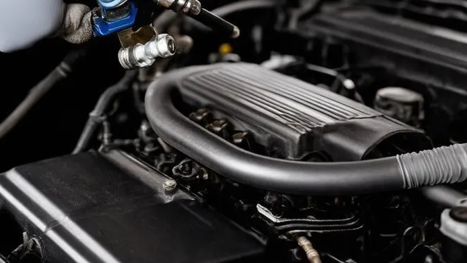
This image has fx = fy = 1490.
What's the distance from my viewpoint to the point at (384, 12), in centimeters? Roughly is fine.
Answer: The depth is 190 centimeters.
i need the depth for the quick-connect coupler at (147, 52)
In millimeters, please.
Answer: 1529 millimeters or so.
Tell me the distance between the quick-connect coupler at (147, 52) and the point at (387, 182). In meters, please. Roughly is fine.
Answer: Somewhere around 0.29 meters.
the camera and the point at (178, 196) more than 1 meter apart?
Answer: yes
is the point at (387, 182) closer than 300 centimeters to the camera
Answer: yes
